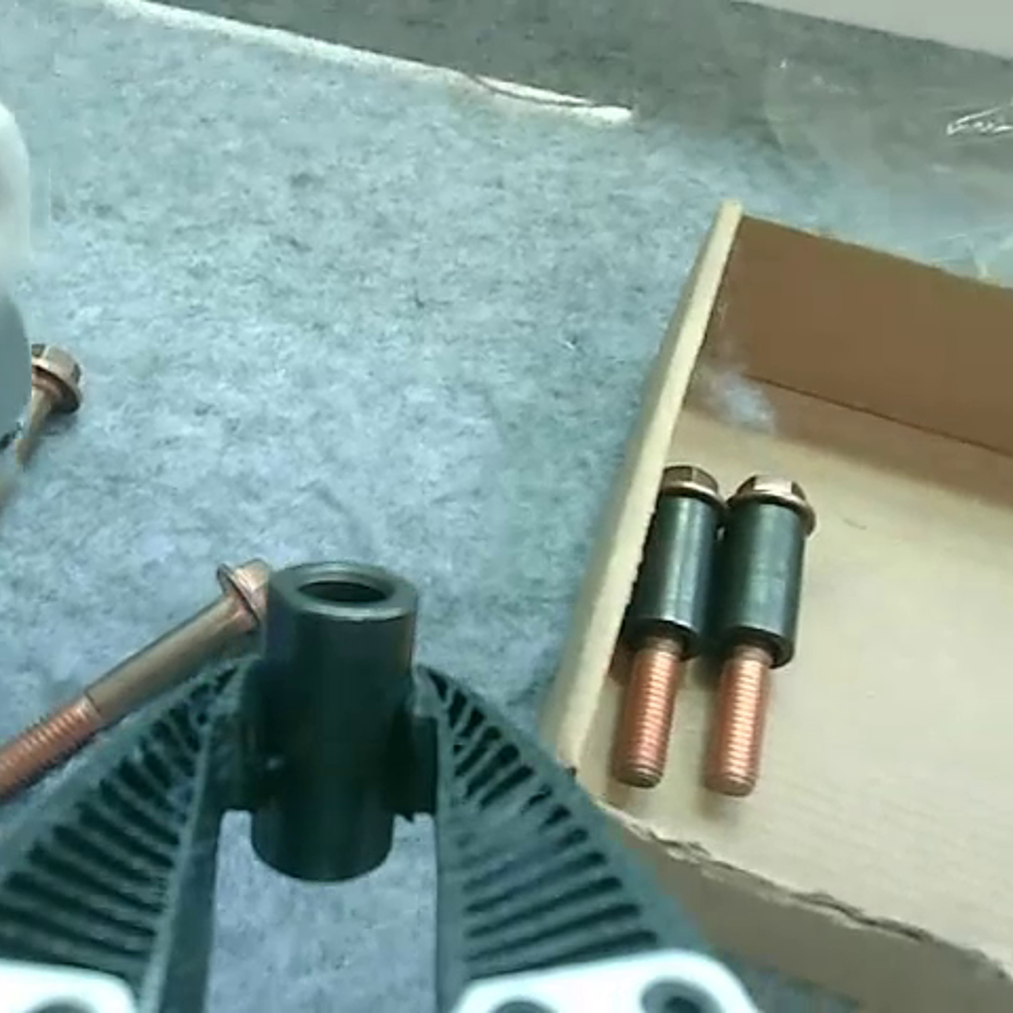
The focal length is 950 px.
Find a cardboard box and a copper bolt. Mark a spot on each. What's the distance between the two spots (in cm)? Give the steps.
Cardboard box: at (870, 870), depth ≈ 18.8 cm
Copper bolt: at (163, 663), depth ≈ 19.7 cm
Gap across the image ≈ 14.7 cm
Depth gap = 19.7 − 18.8 = 0.9 cm
Distance = √(gap across the image² + depth gap²) = √(14.7² + 0.9²) = 14.7 cm
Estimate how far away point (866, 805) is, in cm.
19.6
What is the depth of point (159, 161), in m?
0.305
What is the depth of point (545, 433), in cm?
24.9
